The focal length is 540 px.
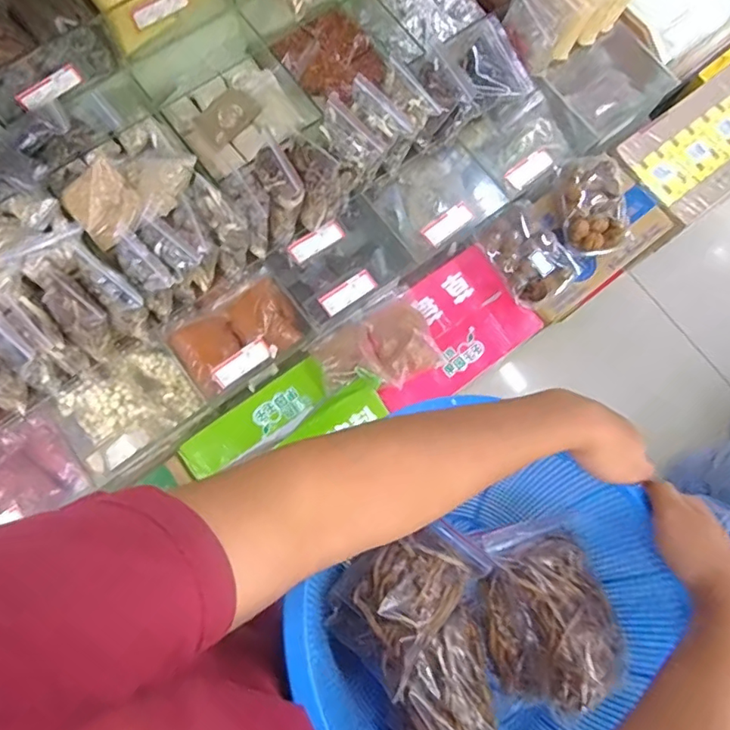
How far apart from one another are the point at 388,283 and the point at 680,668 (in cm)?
66.0

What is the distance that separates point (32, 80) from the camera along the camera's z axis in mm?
766

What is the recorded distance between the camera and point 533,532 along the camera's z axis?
511 mm

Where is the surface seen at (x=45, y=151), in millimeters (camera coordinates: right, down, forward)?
(-475, -317, 795)

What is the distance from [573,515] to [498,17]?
0.84m

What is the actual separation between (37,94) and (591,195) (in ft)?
2.89

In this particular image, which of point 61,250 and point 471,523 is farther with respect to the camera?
point 61,250

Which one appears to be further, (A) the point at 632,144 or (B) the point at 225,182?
(A) the point at 632,144

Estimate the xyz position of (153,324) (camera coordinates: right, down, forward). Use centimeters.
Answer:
(-33.6, -6.5, 85.0)

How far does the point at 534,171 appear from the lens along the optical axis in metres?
0.94

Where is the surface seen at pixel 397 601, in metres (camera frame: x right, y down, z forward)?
(0.027, 0.197, 0.445)

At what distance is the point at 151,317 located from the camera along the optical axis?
83.9 cm

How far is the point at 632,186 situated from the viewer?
39.63 inches

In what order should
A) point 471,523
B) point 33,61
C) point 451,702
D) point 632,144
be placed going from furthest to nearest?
point 632,144
point 33,61
point 471,523
point 451,702

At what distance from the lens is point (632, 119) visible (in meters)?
1.01

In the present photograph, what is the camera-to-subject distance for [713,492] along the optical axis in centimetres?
131.1

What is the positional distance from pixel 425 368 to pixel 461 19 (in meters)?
0.63

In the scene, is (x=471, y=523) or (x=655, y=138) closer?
(x=471, y=523)

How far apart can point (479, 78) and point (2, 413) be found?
0.94 m

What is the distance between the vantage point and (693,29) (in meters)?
1.04

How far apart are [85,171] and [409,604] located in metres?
0.78

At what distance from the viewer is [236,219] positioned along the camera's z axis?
2.532 ft

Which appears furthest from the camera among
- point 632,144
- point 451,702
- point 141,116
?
point 632,144
